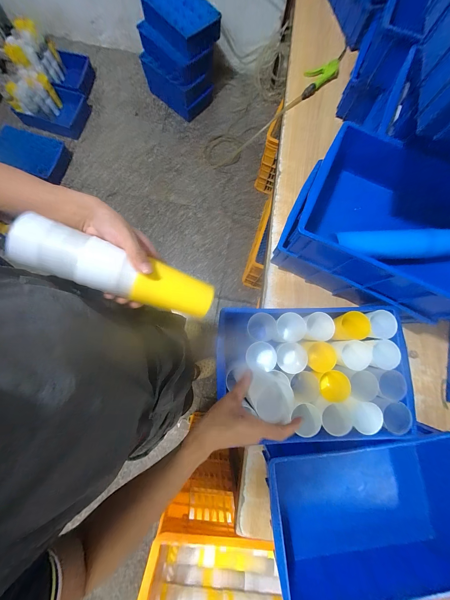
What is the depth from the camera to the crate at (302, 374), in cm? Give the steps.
Edge pixels: (216, 374), (410, 373)
Actual size across the line of sight ≈ 45.8 cm
Size in the image = √((410 - 216)² + (374 - 373)²) = 194 px
Focal length ≈ 210 px
Distance from the camera = focal length × actual size / size in the image = 210 × 45.8 / 194 = 49.6 cm
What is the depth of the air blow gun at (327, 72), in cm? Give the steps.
Edge pixels: (346, 46), (301, 99)
Actual size across the line of sight ≈ 22.9 cm
Size in the image = √((346 - 301)² + (99 - 46)²) = 70 px
Distance from the camera = focal length × actual size / size in the image = 210 × 22.9 / 70 = 68.7 cm
